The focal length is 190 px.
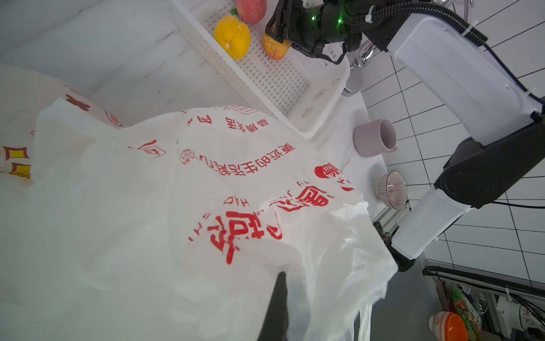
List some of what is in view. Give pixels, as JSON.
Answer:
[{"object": "white plastic bag", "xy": [176, 192]}]

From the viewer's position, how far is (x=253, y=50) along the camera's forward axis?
45.1cm

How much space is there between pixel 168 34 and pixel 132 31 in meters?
0.06

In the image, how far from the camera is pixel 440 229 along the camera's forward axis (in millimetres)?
347

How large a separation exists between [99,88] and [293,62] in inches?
15.99

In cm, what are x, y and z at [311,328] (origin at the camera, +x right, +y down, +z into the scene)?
(1.3, 6.4, 8.3)

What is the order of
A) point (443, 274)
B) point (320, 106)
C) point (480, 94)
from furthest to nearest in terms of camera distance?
point (443, 274) > point (320, 106) > point (480, 94)

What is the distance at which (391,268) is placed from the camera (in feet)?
0.34

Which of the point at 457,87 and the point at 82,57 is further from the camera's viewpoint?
the point at 82,57

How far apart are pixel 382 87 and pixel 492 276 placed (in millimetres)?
638

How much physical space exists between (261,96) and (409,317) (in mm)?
784

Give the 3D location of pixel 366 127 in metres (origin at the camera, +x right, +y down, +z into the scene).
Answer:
(0.250, -0.123, 0.571)

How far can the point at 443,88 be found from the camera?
0.831 ft

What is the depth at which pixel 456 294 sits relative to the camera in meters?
0.70

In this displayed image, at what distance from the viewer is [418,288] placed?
26.53 inches

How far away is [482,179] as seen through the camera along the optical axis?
10.03 inches

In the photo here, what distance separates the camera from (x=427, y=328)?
670mm

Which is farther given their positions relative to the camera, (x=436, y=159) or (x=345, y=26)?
(x=436, y=159)
